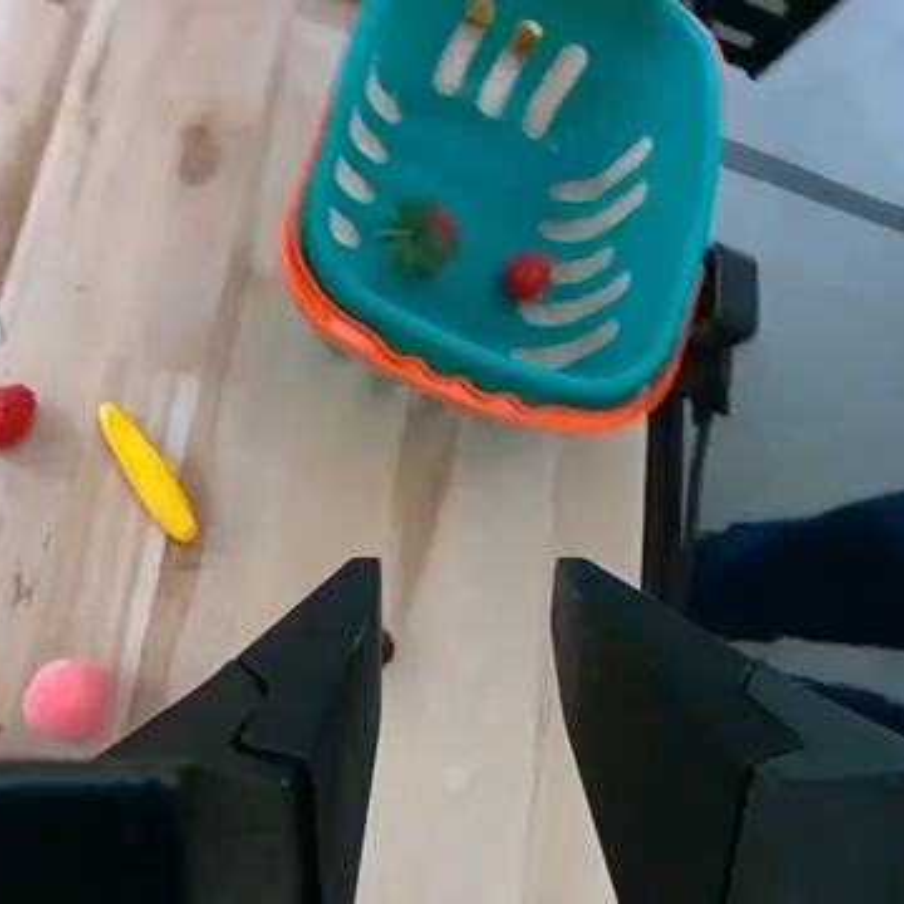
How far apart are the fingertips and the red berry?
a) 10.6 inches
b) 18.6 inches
a
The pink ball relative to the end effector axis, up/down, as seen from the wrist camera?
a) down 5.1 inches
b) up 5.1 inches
a
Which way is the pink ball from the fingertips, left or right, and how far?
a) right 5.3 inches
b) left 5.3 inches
b
